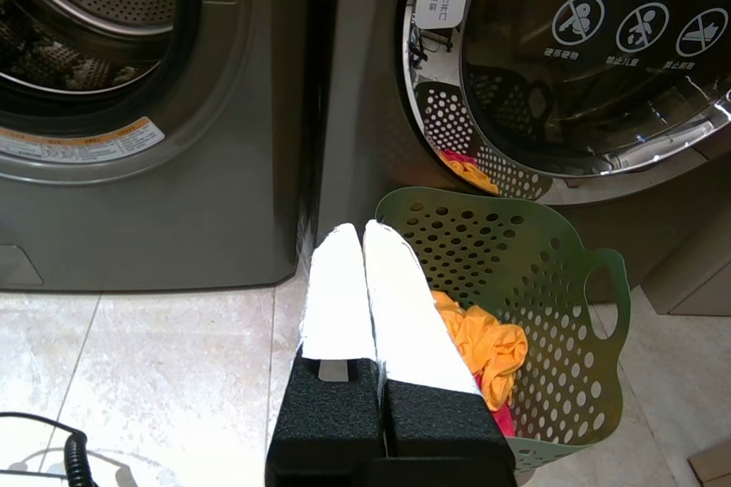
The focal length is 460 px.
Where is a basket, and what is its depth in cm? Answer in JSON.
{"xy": [548, 283], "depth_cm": 68.5}
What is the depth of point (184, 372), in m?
0.791
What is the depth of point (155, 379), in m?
0.779
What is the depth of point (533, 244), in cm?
71.3
